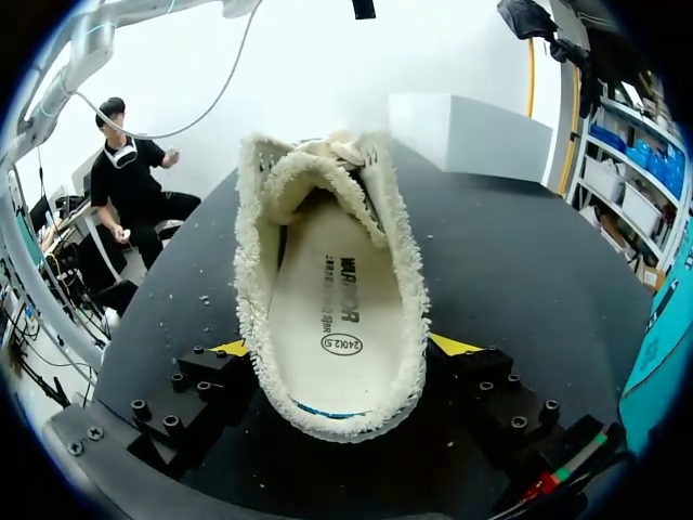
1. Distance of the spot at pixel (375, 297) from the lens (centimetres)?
11.2 centimetres.
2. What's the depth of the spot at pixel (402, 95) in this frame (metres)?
0.464 metres.
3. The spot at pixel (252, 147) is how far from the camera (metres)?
0.094 metres.
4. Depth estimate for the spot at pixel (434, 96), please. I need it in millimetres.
318 millimetres.
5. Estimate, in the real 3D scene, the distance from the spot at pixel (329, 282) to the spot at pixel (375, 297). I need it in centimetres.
2.5 centimetres.
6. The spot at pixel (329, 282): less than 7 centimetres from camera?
No.
